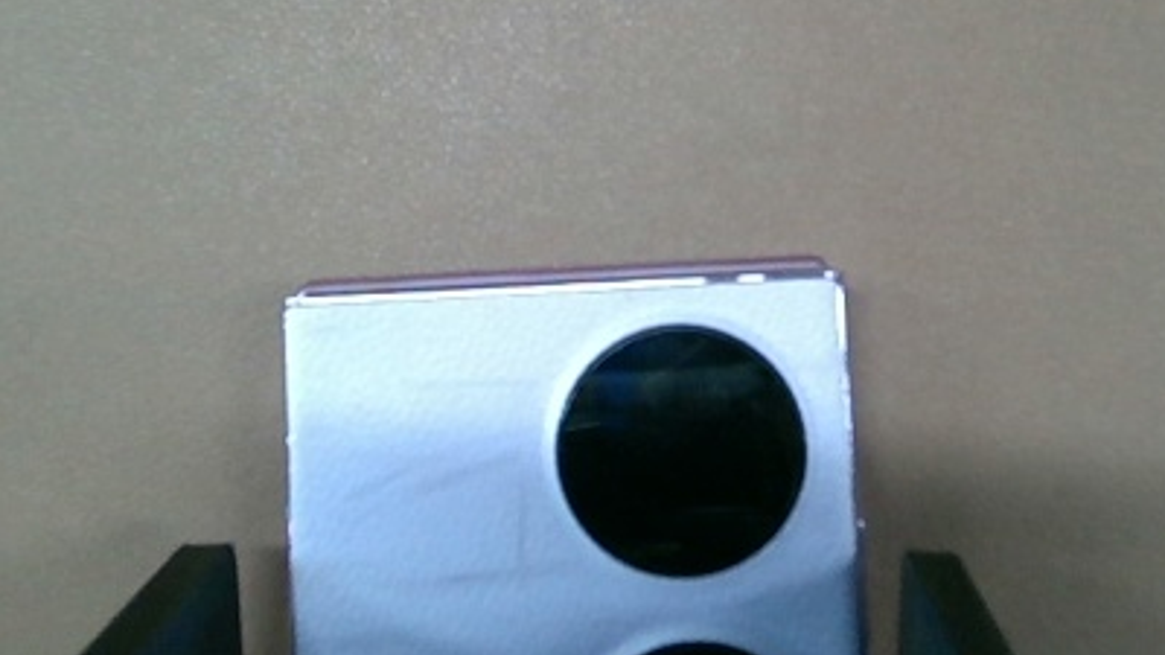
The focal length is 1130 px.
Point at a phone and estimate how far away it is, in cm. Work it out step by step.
Pixel: (578, 516)
Edges: (293, 578), (858, 560)
Apparent size = √((858 − 293)² + (578 − 560)²) = 565 px
Physical size ≈ 7.3 cm
Depth = focal length × physical size ÷ apparent size = 1130 × 7.3 ÷ 565 = 14.6 cm
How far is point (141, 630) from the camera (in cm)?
12.5
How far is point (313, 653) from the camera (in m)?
0.145
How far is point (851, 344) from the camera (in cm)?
16.5
